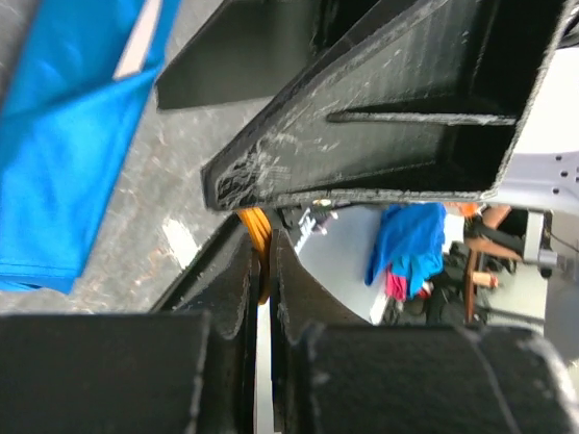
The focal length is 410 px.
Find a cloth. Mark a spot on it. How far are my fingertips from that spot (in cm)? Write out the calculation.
Where the fingertips would meet: pixel (266, 238), depth ~ 14.9 cm
Cloth: pixel (59, 143), depth ~ 25.1 cm
Ahead = object depth - fingertip depth = 25.1 - 14.9 = 10.2 cm
Right of the fingertips ~ -12.9 cm
Down from the fingertips ~ -4.6 cm
Distance = sqrt(ahead**2 + right**2 + down**2) = sqrt(10.2**2 + (-12.9)**2 + (-4.6)**2) = 17.1 cm
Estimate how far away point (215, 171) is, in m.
0.103
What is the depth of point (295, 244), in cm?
57.9
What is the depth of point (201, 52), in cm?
15.4
